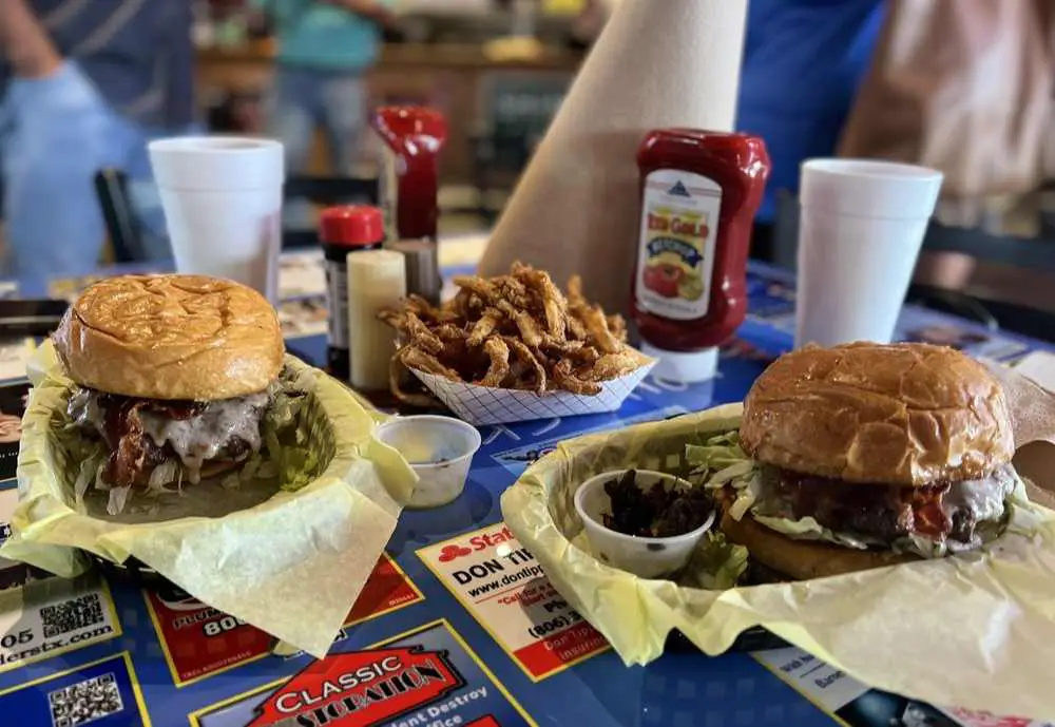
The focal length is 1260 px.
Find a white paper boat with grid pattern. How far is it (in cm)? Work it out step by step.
Pixel: (529, 402)
Endpoints: (440, 400), (636, 387)
Span in pixels = √((636 - 440)² + (400 - 387)²) = 196 px
Physical span ≈ 10.9 cm
Depth = focal length · physical span / span in pixels = 1260 · 10.9 / 196 = 70.1 cm
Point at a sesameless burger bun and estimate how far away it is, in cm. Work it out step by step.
Pixel: (870, 459)
Endpoints: (721, 497), (1010, 421)
Span in pixels = √((1010 - 721)² + (497 - 421)²) = 299 px
Physical span ≈ 12.8 cm
Depth = focal length · physical span / span in pixels = 1260 · 12.8 / 299 = 53.9 cm
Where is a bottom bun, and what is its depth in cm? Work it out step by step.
Pixel: (803, 553)
Endpoints: (723, 532), (917, 559)
Span in pixels = √((917 - 723)² + (559 - 532)²) = 196 px
Physical span ≈ 8.4 cm
Depth = focal length · physical span / span in pixels = 1260 · 8.4 / 196 = 54.0 cm
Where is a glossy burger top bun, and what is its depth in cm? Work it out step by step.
Pixel: (879, 415)
Endpoints: (744, 408), (1010, 419)
Span in pixels = √((1010 - 744)² + (419 - 408)²) = 266 px
Physical span ≈ 11.5 cm
Depth = focal length · physical span / span in pixels = 1260 · 11.5 / 266 = 54.5 cm
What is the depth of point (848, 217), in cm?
76.8
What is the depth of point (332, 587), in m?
0.52
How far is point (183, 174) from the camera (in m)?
0.78
